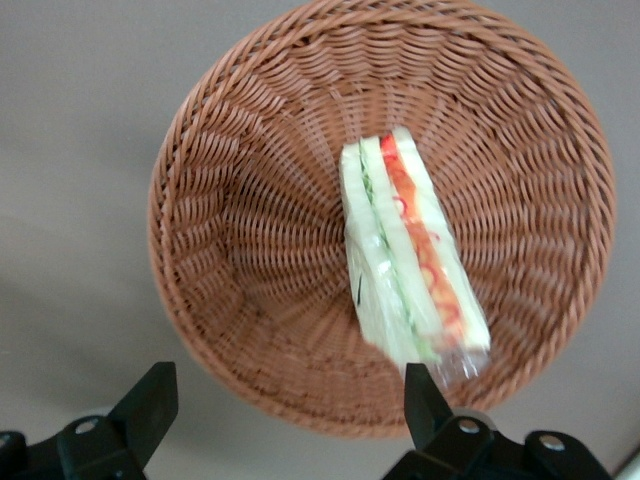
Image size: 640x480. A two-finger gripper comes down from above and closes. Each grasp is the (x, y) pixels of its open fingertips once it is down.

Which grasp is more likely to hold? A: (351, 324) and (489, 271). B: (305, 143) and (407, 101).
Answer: A

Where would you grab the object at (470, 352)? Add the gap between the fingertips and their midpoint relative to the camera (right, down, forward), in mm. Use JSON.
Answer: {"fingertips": [[350, 303], [481, 262]], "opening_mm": 71, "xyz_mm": [49, 20, 205]}

